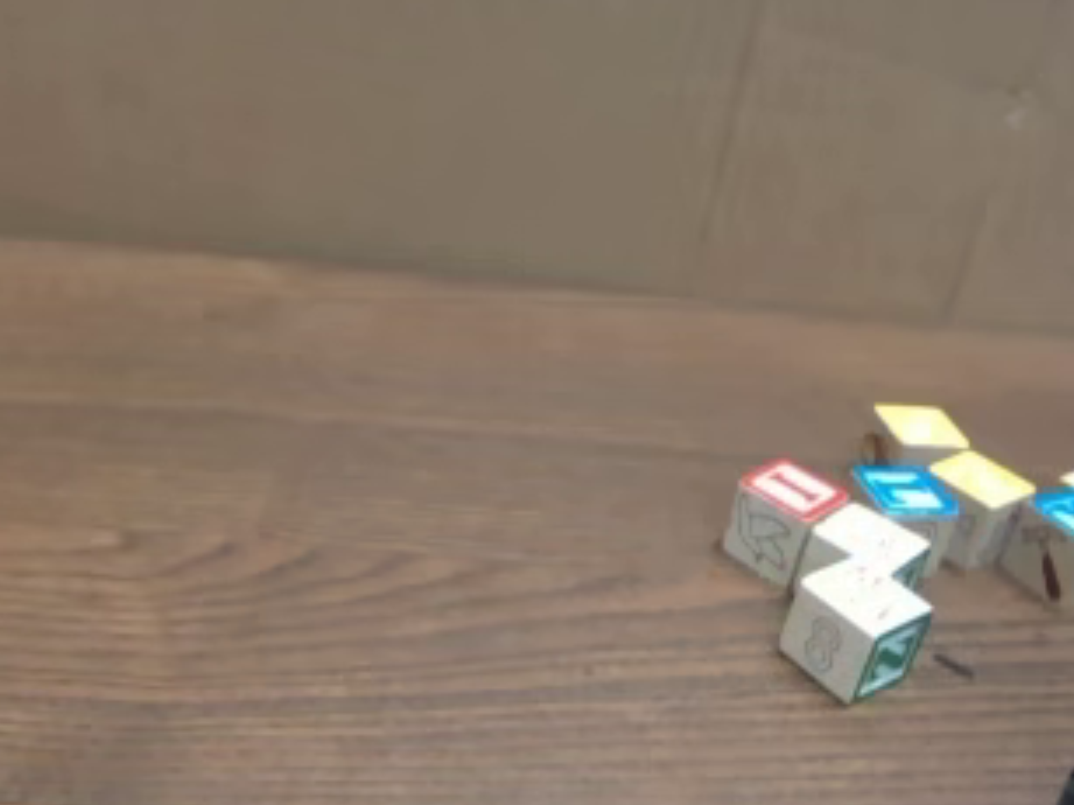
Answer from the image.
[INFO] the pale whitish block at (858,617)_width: 1.7 inches
